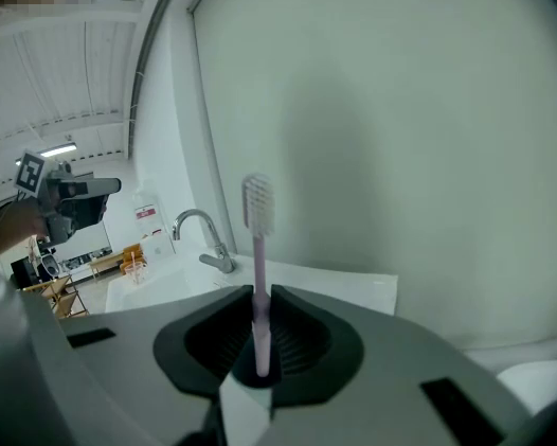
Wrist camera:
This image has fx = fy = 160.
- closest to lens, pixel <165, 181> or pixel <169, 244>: Pixel <165, 181>
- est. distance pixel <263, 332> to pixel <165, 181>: 1272mm
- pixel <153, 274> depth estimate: 629mm
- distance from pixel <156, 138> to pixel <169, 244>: 1040mm
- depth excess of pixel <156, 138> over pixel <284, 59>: 552mm
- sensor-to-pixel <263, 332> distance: 107mm
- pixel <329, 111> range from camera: 371mm
